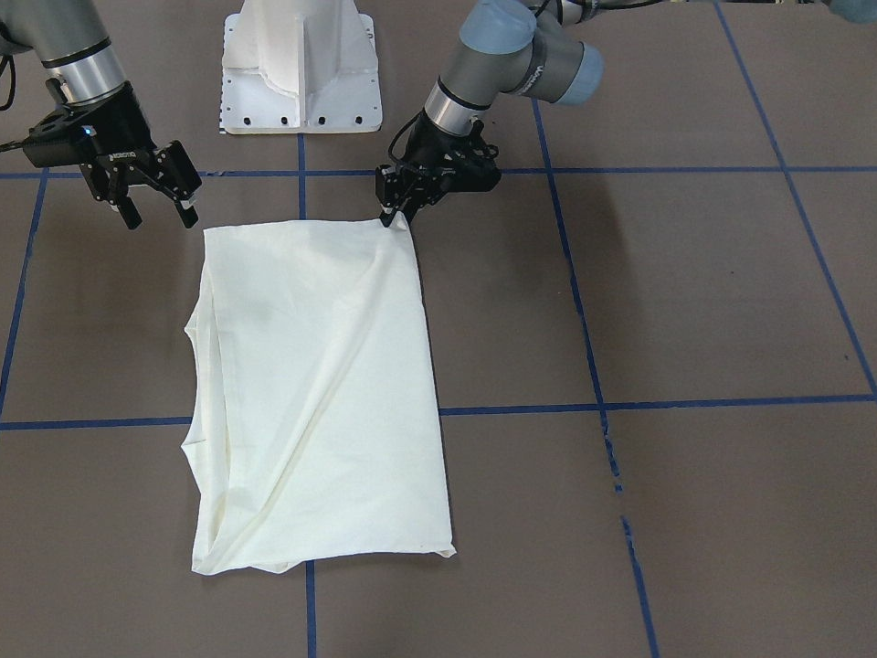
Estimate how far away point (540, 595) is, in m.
0.753
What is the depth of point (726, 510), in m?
0.808
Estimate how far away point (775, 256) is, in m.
0.973
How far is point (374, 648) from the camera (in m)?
0.723
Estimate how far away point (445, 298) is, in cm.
92.1
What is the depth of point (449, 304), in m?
0.918
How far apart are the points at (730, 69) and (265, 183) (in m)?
0.865
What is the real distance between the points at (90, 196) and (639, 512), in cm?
89.5
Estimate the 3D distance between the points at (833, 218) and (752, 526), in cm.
54.9
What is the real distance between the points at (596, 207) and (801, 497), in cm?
49.3
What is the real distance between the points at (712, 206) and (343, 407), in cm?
69.0
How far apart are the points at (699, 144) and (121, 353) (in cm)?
98.8
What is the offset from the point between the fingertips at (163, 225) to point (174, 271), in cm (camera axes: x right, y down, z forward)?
-2.1, 4.7, 12.0
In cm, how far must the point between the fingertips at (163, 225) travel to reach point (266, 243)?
16.8
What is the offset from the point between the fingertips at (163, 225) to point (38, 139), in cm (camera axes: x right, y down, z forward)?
-8.2, -6.1, -15.6
